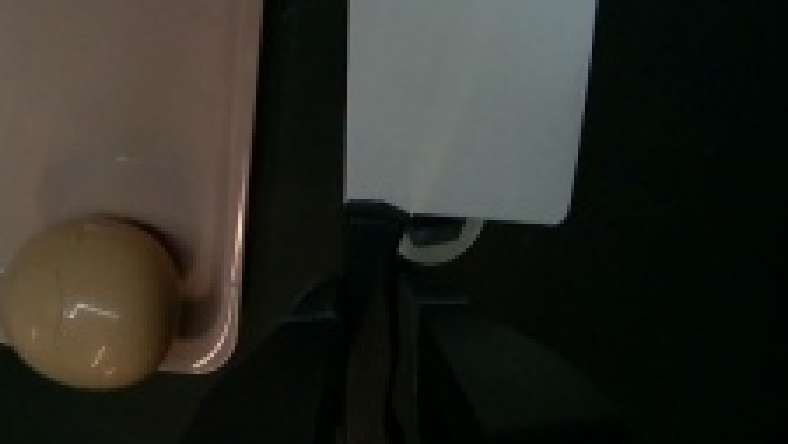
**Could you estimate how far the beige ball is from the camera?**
Approximately 16.2 centimetres.

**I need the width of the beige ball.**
Somewhere near 5.2 centimetres.

